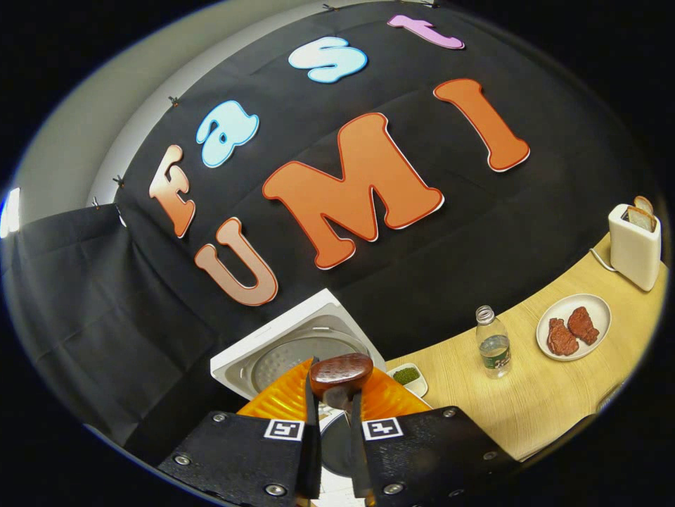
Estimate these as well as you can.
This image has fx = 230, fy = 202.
Q1. Is point column 194, row 113 less than 27 cm away from where the picture was taken? Return a boolean.
A1. false

Q2. Is point column 345, row 373 less than 4 cm away from where the picture was taken? Return a boolean.
A2. false

Q3. Is point column 438, row 332 less than 100 cm away from where the picture was taken? Return a boolean.
A3. true

Q4. Is point column 481, row 184 less than 20 cm away from where the picture was taken? Return a boolean.
A4. false

Q5. Is point column 151, row 269 less than 30 cm away from where the picture was taken? Return a boolean.
A5. false

Q6. Is point column 465, row 409 less than 70 cm away from where the picture was taken? Return a boolean.
A6. true

Q7. What's the camera's distance to point column 379, row 262 (centimeters)? Round it. Tell me briefly.
A7. Around 56 cm.

